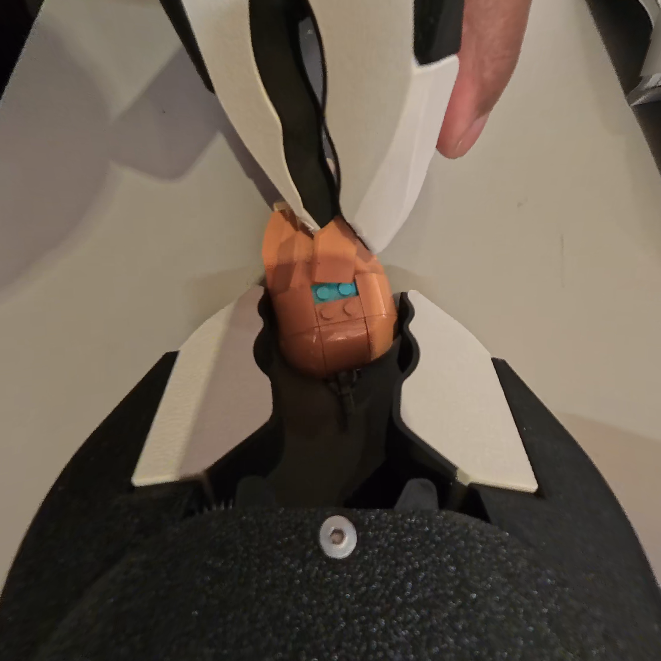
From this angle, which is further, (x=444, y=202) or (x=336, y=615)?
(x=444, y=202)

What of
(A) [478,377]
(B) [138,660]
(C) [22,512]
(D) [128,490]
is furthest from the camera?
(C) [22,512]

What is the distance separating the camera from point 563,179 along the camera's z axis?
158 millimetres

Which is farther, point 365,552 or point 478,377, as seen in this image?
point 478,377

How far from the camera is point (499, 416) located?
7.5cm

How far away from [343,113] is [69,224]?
0.152 meters

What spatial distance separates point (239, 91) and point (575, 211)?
164 mm

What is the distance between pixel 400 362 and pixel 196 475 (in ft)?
0.238

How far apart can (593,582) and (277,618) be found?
1.86 inches

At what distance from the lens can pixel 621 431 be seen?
5.53 inches

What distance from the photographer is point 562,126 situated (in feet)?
0.531

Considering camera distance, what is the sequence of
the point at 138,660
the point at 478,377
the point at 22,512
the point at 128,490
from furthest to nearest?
the point at 22,512
the point at 478,377
the point at 128,490
the point at 138,660

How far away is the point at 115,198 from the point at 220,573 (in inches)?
6.75

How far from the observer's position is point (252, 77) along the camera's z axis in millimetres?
78

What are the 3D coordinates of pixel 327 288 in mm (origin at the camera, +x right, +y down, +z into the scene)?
(-1, -16, 113)

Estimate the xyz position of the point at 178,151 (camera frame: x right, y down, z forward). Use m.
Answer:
(-0.076, -0.092, 0.160)

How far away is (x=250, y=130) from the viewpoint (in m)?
0.090

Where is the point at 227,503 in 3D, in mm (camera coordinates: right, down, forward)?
(-22, 36, 71)

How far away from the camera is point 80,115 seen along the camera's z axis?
0.531ft

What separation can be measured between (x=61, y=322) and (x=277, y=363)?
0.098 m

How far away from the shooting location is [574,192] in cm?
15.7

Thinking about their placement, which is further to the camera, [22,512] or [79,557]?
[22,512]

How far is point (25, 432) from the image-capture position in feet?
0.462
